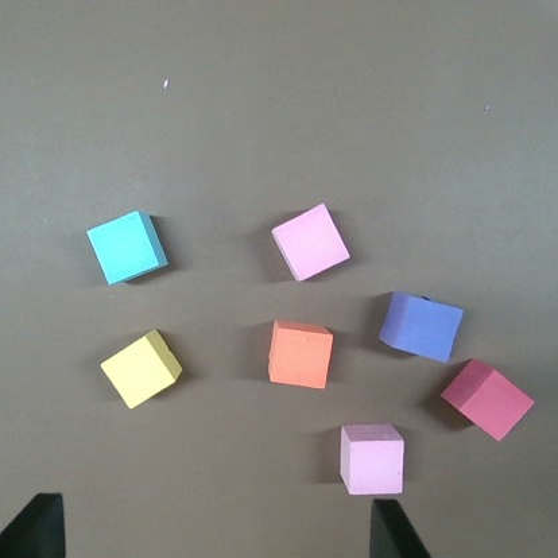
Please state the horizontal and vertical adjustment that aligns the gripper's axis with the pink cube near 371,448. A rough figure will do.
right 0.14 metres and down 0.11 metres
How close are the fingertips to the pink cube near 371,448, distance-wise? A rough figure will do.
approximately 0.44 metres
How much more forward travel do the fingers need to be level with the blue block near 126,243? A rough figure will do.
approximately 0.39 metres
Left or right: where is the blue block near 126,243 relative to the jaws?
left
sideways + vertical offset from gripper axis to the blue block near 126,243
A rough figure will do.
left 0.12 metres and up 0.12 metres
